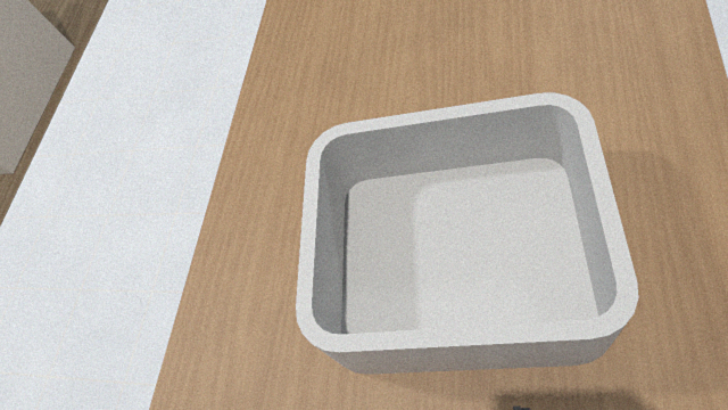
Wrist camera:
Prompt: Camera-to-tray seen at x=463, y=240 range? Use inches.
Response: about 10.5in

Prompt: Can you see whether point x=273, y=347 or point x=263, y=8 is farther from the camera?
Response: point x=263, y=8

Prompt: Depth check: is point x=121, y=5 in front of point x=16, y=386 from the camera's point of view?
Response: no

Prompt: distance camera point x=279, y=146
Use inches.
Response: about 13.1in

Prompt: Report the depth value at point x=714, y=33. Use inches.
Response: about 11.5in

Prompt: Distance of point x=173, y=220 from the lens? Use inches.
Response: about 12.9in

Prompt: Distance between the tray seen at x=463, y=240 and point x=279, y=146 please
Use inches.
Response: about 5.5in

